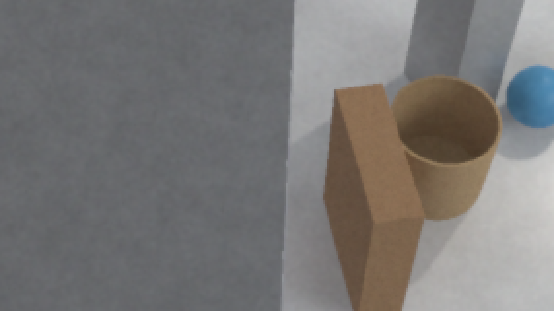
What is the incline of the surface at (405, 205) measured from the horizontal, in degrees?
Approx. 0°

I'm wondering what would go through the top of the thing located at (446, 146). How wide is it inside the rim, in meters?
Approx. 0.102 meters

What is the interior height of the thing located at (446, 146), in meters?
Approx. 0.098 meters

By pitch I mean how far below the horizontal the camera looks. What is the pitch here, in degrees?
Approx. 57°

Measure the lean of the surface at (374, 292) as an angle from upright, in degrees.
Approx. 0°

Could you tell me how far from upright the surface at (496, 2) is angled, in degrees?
Approx. 0°

